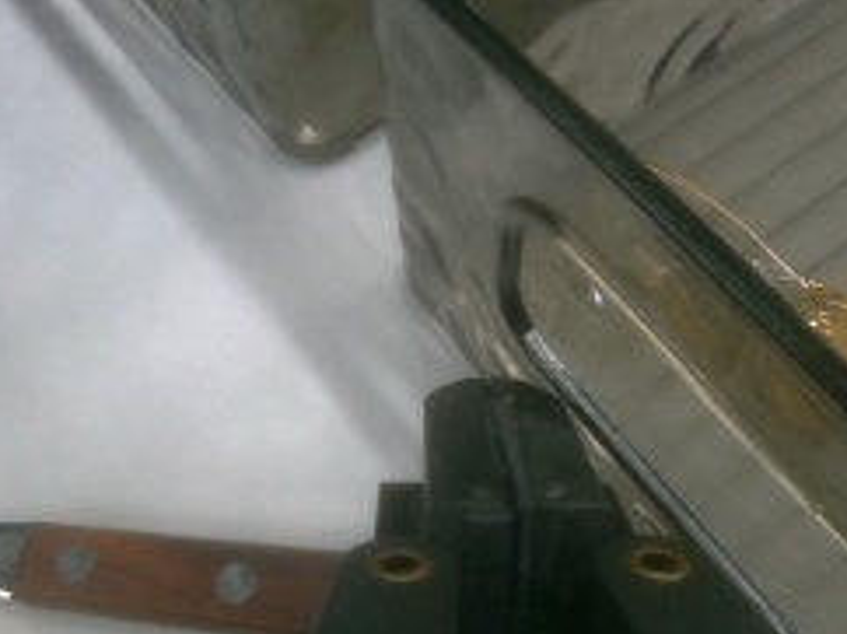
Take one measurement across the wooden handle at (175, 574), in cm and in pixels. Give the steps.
Actual size ≈ 1.3 cm
Edges: (170, 622), (180, 542)
Size in pixels = sqrt((180 - 170)^2 + (622 - 542)^2) = 81 px
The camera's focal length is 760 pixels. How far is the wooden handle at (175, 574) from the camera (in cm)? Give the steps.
Depth = focal length * actual size / size in pixels = 760 * 1.3 / 81 = 12.2 cm
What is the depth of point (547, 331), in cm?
10.1
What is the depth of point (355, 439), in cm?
13.7
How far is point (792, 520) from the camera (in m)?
0.12
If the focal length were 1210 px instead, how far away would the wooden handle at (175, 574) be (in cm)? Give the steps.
Depth = focal length * actual size / size in pixels = 1210 * 1.3 / 81 = 19.4 cm
